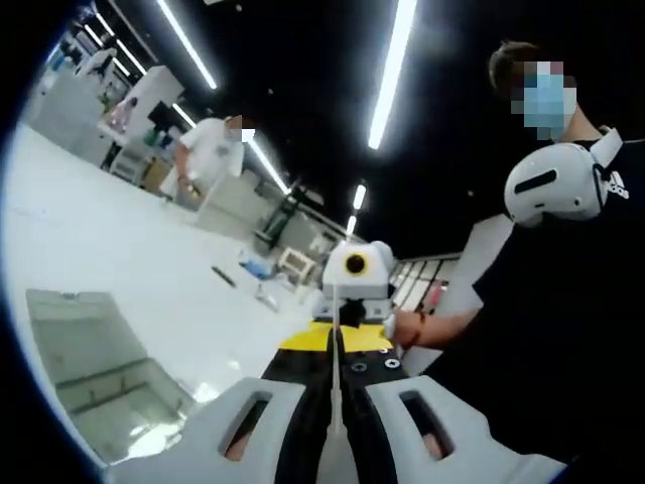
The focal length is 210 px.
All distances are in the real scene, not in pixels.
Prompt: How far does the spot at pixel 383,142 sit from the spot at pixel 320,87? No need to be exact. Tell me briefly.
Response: Around 1.2 m.

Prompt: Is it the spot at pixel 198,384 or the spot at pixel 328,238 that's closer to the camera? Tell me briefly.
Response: the spot at pixel 198,384

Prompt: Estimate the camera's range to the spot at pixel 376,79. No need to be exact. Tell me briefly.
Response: Maybe 1.9 m.

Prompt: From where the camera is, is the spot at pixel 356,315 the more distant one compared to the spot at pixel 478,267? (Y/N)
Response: N.

